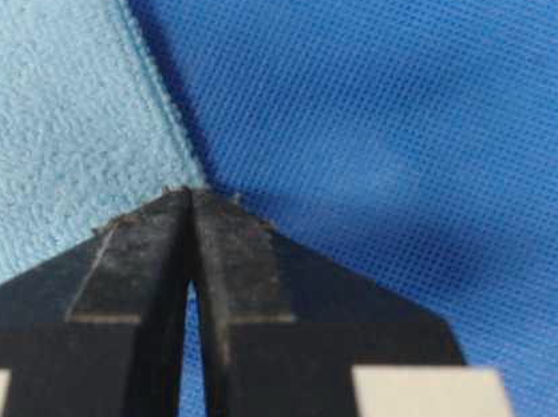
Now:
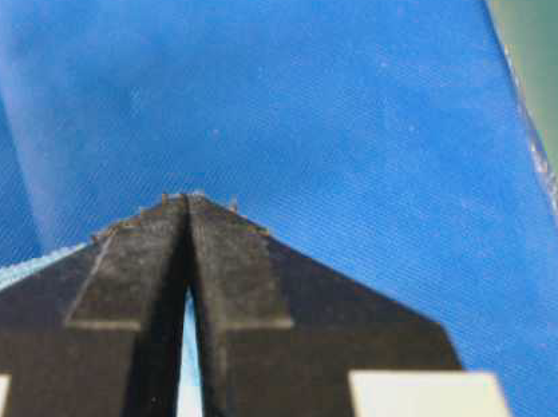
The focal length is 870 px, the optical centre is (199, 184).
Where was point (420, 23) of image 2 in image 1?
out of view
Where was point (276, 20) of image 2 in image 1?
out of view
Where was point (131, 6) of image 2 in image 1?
out of view
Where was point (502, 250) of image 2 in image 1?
out of view
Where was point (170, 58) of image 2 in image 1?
out of view
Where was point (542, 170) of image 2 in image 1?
out of view
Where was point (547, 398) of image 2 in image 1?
out of view
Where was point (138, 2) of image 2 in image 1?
out of view
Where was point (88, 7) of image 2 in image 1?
out of view
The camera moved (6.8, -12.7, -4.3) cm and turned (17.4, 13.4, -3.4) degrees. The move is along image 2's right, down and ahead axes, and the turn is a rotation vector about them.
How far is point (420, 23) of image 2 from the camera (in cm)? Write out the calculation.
Match in image 1: out of view, so can't triangulate
Estimated depth: about 31.6 cm
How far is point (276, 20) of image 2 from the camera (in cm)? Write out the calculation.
Match in image 1: out of view, so can't triangulate
Estimated depth: about 30.3 cm
